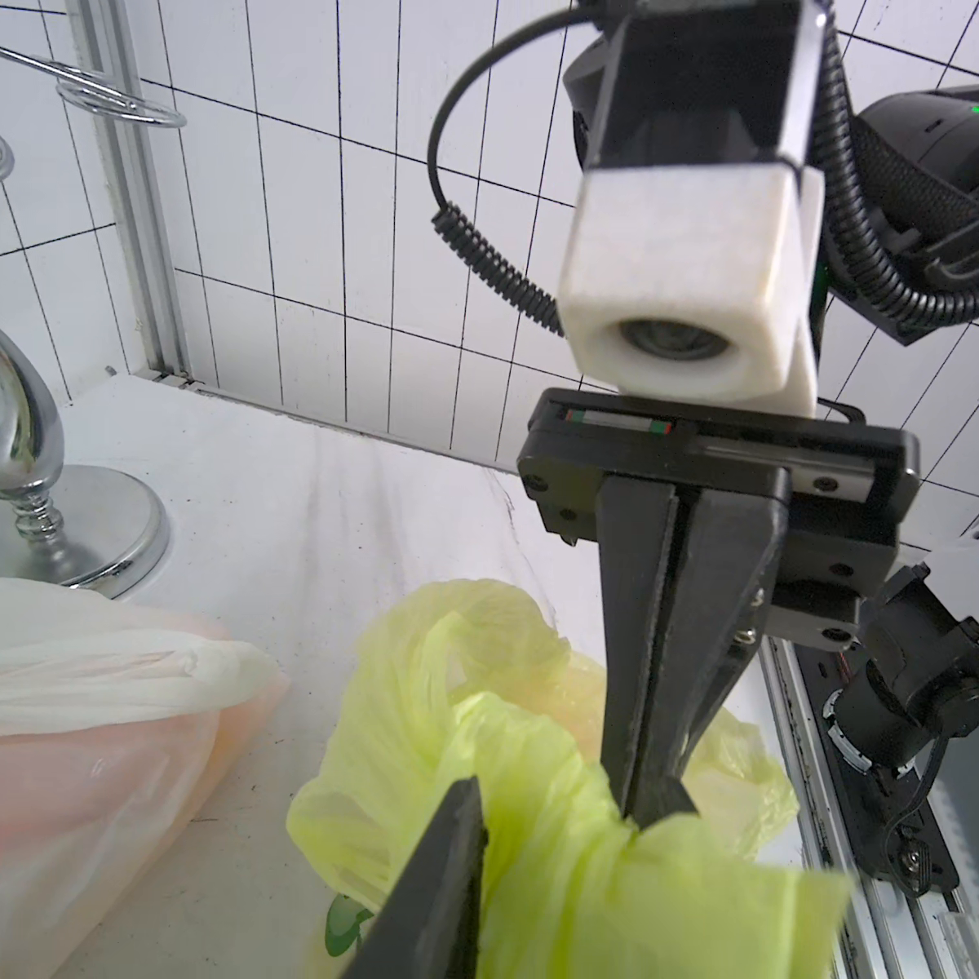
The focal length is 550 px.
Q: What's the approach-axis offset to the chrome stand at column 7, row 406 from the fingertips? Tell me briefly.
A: 26.9 cm or so.
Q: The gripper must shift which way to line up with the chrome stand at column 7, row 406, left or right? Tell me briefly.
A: The chrome stand at column 7, row 406? left.
